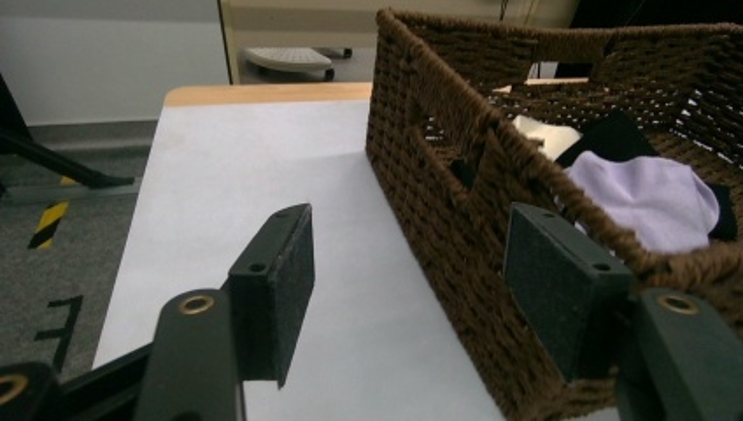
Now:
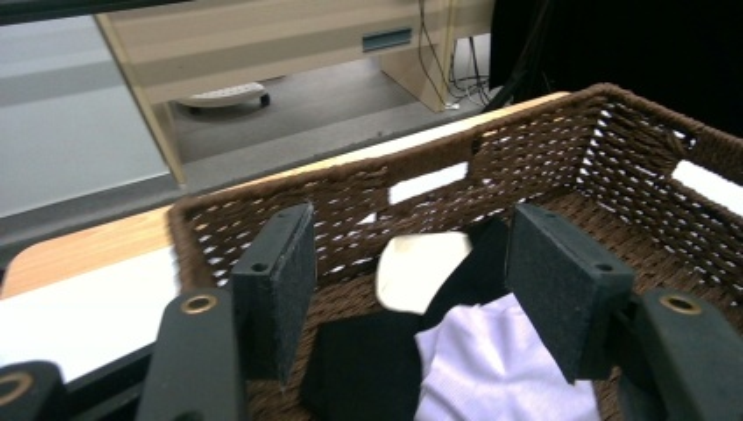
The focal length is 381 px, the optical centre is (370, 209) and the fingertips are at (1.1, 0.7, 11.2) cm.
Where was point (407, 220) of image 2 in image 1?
[536, 100]
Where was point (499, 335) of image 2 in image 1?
[628, 174]
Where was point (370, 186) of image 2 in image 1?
[519, 55]
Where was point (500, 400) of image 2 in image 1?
[626, 218]
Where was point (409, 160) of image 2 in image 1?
[557, 39]
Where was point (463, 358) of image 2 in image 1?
[594, 189]
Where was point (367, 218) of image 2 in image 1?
[504, 87]
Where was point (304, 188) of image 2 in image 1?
[473, 35]
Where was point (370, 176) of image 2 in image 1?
[523, 43]
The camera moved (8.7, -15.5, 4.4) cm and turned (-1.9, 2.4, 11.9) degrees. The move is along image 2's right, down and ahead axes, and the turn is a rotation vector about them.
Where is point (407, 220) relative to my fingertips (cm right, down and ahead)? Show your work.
Match in image 1: (536, 100)
Lens distortion: small
With the camera's turn undone = (536, 100) rotated by (1.9, -2.4, -11.9) degrees = (492, 58)
Disparity in y = 58 - 220 = -162 px
Pixels from centre = 58 - 209 = -151 px
Depth = (focal length * move down - pixels from centre * move ahead) / disparity = (381 * (-15.5) - (-151) * 4.4) / (-162) = (-5905.5 - (-664.4)) / (-162) = -5241.1 / (-162) = 32.4 cm
Right of the camera = (x - centre x) * depth / focal length = (407 - 370) * 32.4 / 381 = 3.1 cm
Down from the camera = (y - centre y) * depth / focal length = (220 - 209) * 32.4 / 381 = 0.9 cm
Offset = (right, down, depth) - fingertips = (3.1, 0.9, 32.4) - (1.1, 0.7, 11.2) = (2.0, 0.2, 21.2) cm
Between the fingers? no
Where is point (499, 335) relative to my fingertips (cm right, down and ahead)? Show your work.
Match in image 1: (628, 174)
Lens distortion: small
With the camera's turn undone = (628, 174) rotated by (1.9, -2.4, -11.9) degrees = (593, 113)
Disparity in y = 113 - 335 = -222 px
Pixels from centre = 113 - 209 = -96 px
Depth = (focal length * move down - pixels from centre * move ahead) / disparity = (381 * (-15.5) - (-96) * 4.4) / (-222) = (-5905.5 - (-422.4)) / (-222) = -5483.1 / (-222) = 24.7 cm
Right of the camera = (x - centre x) * depth / focal length = (499 - 370) * 24.7 / 381 = 8.4 cm
Down from the camera = (y - centre y) * depth / focal length = (335 - 209) * 24.7 / 381 = 8.2 cm
Offset = (right, down, depth) - fingertips = (8.4, 8.2, 24.7) - (1.1, 0.7, 11.2) = (7.3, 7.5, 13.5) cm
Between the fingers? no
